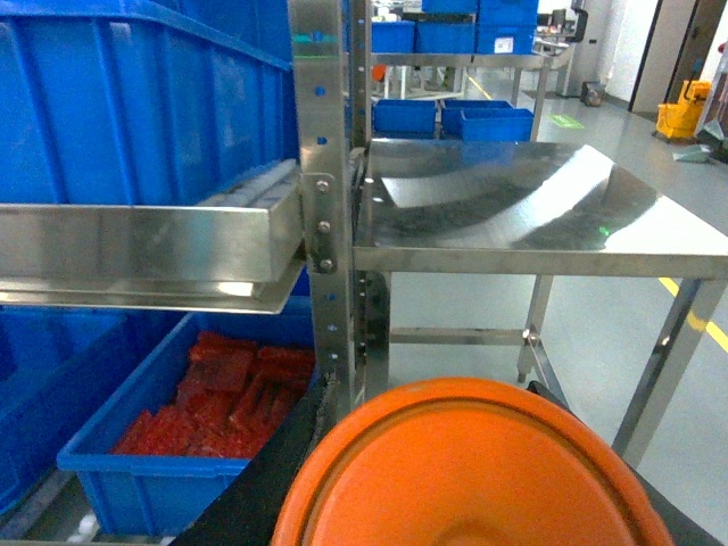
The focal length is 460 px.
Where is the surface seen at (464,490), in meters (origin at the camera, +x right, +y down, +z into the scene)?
(0.013, 0.029, 0.064)

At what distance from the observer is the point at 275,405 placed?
0.890 m

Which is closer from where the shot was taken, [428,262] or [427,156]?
[428,262]

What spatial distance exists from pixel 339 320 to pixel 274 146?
326 millimetres

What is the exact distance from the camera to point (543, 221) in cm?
71.9

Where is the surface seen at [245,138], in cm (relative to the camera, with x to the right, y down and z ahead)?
(-16.6, -18.9, 59.3)

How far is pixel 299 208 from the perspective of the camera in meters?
0.511

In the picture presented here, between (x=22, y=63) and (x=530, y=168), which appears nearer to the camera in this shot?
(x=22, y=63)

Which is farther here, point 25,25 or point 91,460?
point 91,460

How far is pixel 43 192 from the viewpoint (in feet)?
1.277

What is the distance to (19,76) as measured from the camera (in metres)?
0.350

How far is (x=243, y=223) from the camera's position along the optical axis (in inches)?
15.26

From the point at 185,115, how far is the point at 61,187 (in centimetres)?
12.1

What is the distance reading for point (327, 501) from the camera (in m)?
0.062

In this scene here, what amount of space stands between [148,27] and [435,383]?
39.6 cm

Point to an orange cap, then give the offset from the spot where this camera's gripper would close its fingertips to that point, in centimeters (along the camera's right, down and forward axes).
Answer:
(472, 478), offset (0.5, 0.4, -3.7)

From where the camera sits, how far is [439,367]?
1.575 meters

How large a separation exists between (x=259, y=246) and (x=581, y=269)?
1.450 feet
